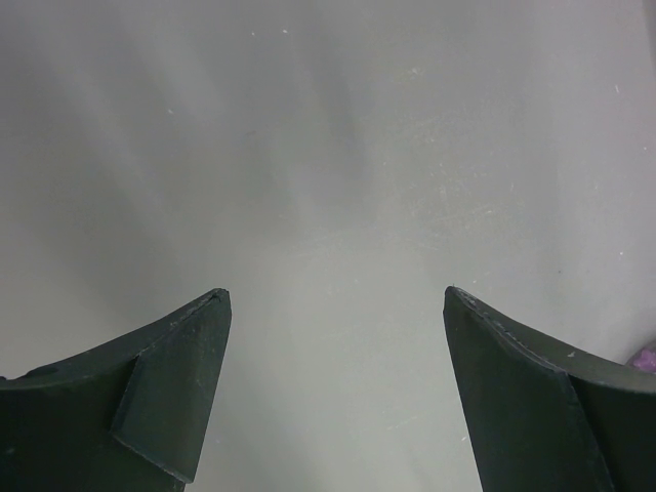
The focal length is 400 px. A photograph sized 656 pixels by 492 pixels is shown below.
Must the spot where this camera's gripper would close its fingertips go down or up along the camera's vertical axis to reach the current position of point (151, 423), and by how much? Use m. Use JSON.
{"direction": "down", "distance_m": 0.020}

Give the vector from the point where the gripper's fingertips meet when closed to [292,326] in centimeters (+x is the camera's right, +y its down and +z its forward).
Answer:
(-2.5, 2.9, 9.1)

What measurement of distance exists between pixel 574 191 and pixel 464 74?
10.4 centimetres

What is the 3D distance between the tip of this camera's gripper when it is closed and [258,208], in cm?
8.4

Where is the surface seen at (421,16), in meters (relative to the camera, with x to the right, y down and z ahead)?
(0.043, -0.112, 0.194)

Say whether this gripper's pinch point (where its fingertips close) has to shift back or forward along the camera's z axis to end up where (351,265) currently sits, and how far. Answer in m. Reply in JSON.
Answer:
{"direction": "forward", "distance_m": 0.084}

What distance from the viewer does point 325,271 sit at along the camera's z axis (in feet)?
0.759

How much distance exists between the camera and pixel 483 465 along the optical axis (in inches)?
4.32

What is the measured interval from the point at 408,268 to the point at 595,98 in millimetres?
143

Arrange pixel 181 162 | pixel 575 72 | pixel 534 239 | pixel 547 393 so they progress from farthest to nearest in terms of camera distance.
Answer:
pixel 534 239
pixel 575 72
pixel 181 162
pixel 547 393

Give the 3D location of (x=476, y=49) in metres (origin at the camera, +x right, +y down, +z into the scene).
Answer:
(0.073, -0.101, 0.204)

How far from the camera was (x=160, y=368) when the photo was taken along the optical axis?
0.092 meters

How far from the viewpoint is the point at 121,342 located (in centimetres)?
9.4

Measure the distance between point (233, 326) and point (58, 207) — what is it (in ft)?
0.353

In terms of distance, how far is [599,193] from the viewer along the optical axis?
0.248 meters

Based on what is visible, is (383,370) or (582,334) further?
(582,334)

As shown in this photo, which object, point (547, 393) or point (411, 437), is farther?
point (411, 437)

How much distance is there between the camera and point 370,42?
19.4 cm

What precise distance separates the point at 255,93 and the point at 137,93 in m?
0.054

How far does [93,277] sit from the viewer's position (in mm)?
208

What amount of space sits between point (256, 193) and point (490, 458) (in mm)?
157

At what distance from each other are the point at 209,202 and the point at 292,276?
61 millimetres

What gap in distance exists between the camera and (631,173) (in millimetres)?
248

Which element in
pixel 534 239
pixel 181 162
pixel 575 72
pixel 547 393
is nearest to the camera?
pixel 547 393

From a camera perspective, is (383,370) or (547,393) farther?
(383,370)

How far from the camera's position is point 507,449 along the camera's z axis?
0.093m

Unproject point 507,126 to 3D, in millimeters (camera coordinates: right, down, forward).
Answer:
(97, -67, 222)
